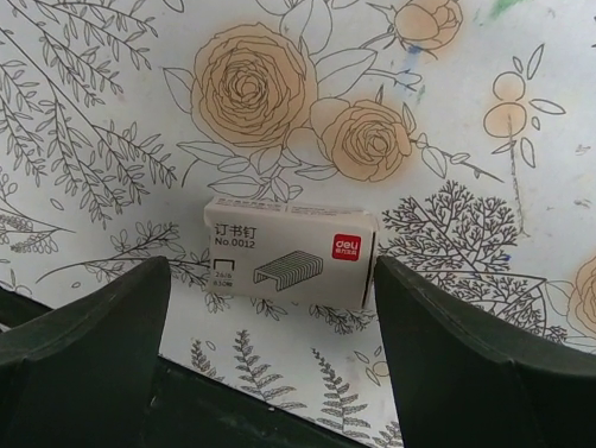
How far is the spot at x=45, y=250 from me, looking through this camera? About 17.5 centimetres.
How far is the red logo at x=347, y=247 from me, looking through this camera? About 14.9 centimetres.
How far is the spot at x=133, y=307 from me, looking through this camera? About 11.1 centimetres.
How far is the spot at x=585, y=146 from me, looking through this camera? About 14.8 centimetres.
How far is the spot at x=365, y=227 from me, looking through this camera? About 14.7 centimetres.
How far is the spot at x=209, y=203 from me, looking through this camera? About 15.6 centimetres.
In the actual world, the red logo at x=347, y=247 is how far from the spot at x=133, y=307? roughly 6.8 centimetres
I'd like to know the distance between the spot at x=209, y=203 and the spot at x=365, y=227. roughly 5.2 centimetres
